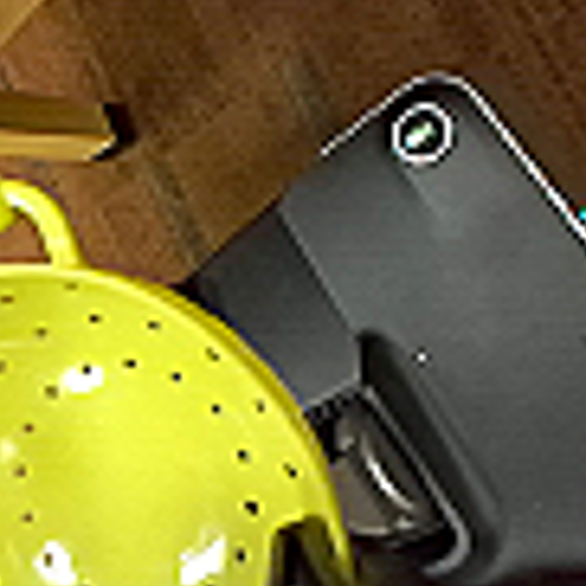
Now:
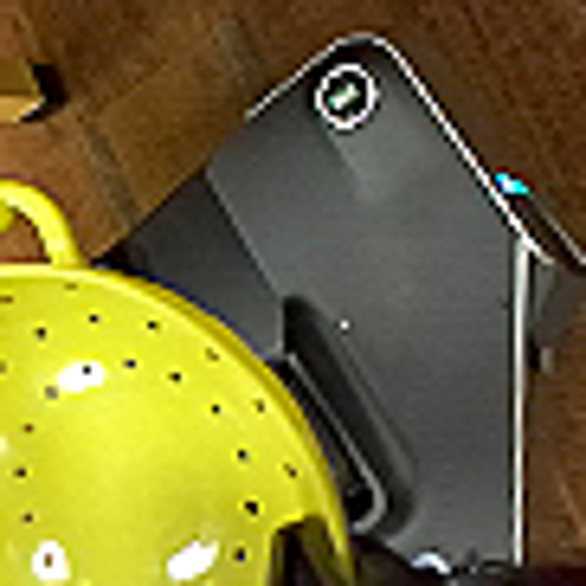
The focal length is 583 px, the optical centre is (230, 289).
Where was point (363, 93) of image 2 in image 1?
[440, 131]
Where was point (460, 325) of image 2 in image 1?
[545, 360]
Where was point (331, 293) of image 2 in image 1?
[408, 325]
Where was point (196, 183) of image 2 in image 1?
[267, 217]
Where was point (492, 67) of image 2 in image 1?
[569, 100]
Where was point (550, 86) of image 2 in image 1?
out of view
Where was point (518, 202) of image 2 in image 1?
out of view
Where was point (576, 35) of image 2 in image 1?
out of view
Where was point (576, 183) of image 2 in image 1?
out of view
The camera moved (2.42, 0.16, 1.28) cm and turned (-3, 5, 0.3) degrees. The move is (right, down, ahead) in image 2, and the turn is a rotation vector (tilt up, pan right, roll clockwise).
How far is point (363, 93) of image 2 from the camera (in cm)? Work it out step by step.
Same point in image 1: (440, 131)
Lens distortion: small
Without the rotation = (440, 131) rotated by (3, -5, -0.3) degrees = (386, 102)
Disparity in x = 386 - 363 = 23 px
Pixels from centre = 386 - 230 = 156 px
Depth = (focal length · move right - pixels from centre · move ahead) / disparity = (583 · 2.42 - 156 · 1.28) / 23 = (1410.86 - 199.68) / 23 = 1211.18 / 23 = 52.7 cm
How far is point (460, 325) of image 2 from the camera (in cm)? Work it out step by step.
Same point in image 1: (545, 360)
Lens distortion: small
Without the rotation = (545, 360) rotated by (3, -5, -0.3) degrees = (481, 325)
Disparity in x = 481 - 460 = 21 px
Pixels from centre = 481 - 230 = 251 px
Depth = (focal length · move right - pixels from centre · move ahead) / disparity = (583 · 2.42 - 251 · 1.28) / 21 = (1410.86 - 321.28) / 21 = 1089.58 / 21 = 51.9 cm
